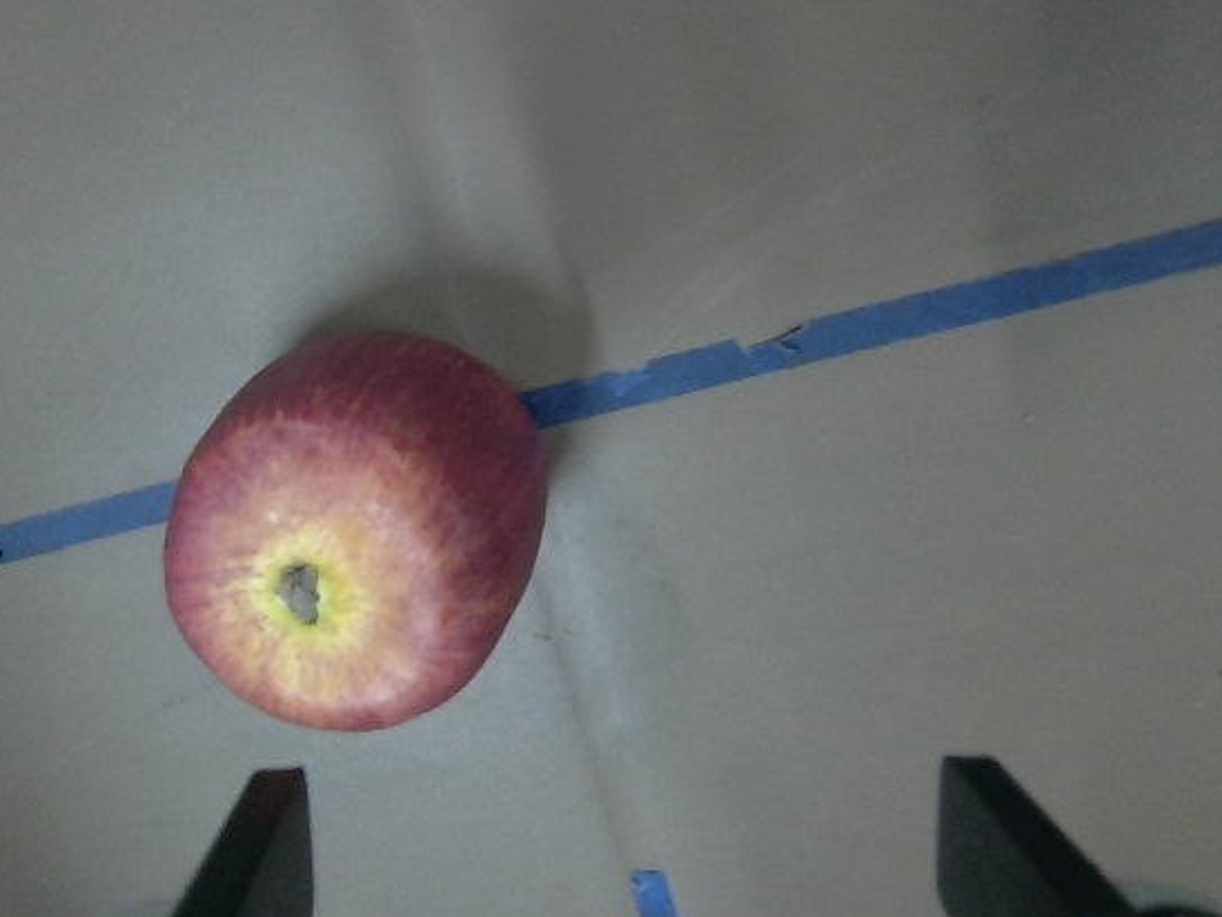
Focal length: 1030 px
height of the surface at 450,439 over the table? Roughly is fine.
4 cm.
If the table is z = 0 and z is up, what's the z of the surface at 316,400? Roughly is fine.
5 cm.
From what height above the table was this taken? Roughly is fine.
23 cm.
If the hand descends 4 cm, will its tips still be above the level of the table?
Yes.
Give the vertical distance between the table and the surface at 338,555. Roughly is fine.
5 cm.
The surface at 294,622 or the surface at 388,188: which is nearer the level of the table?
The surface at 388,188.
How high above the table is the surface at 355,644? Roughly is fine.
6 cm.
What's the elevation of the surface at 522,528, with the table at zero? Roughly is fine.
4 cm.
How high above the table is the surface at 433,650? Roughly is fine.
6 cm.
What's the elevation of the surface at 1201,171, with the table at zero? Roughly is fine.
0 cm.
